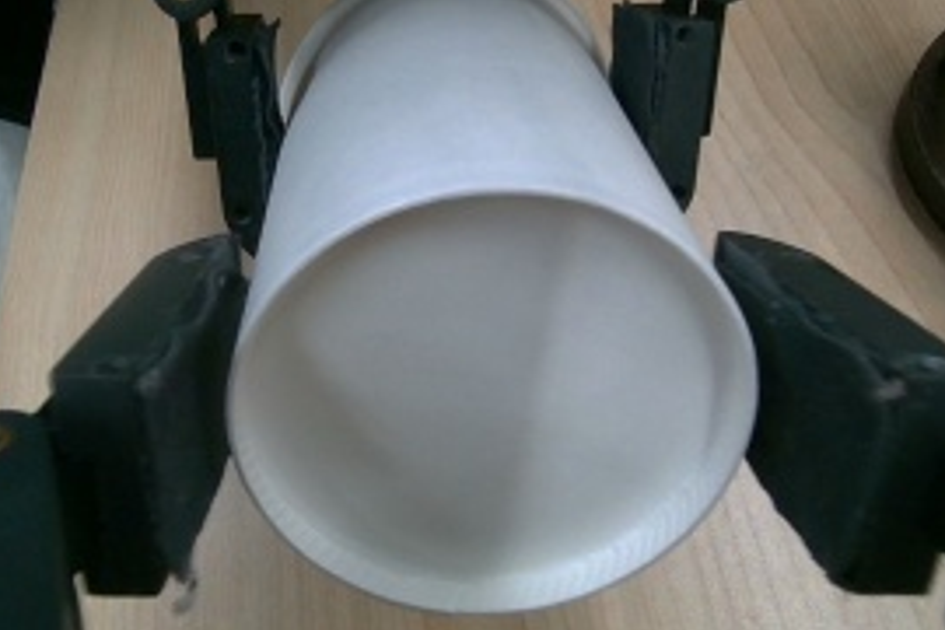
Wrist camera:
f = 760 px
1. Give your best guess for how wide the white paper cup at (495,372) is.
Close to 4.9 cm.
